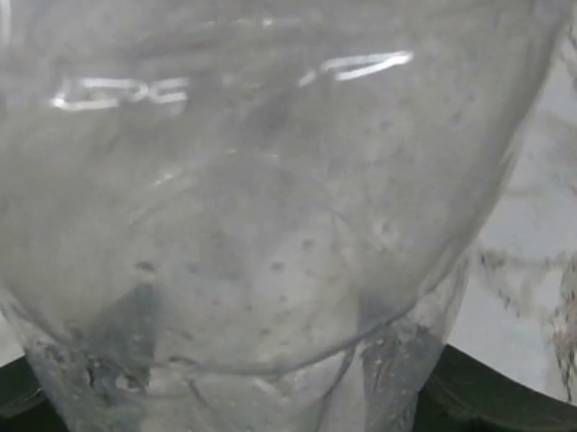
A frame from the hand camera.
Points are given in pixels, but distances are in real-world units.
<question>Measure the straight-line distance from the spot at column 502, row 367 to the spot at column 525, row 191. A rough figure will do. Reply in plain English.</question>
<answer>The 3D distance between the spot at column 502, row 367 and the spot at column 525, row 191 comes to 0.10 m.</answer>
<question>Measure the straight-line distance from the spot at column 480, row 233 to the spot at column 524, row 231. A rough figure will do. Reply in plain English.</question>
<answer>The 3D distance between the spot at column 480, row 233 and the spot at column 524, row 231 comes to 0.02 m.</answer>
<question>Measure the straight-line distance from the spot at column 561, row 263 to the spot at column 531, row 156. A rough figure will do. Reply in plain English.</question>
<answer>The 3D distance between the spot at column 561, row 263 and the spot at column 531, row 156 comes to 0.06 m.</answer>
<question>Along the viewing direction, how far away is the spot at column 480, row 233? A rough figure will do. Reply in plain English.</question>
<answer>Relative to the camera, the spot at column 480, row 233 sits at a depth of 0.28 m.</answer>
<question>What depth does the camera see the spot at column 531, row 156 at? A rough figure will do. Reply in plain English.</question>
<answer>The depth of the spot at column 531, row 156 is 0.31 m.</answer>
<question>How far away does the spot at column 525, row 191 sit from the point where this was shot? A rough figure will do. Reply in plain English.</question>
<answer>Relative to the camera, the spot at column 525, row 191 sits at a depth of 0.29 m.</answer>
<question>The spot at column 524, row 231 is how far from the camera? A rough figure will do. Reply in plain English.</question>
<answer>The spot at column 524, row 231 sits 0.28 m from the camera.</answer>
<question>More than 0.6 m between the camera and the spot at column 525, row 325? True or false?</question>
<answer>false</answer>
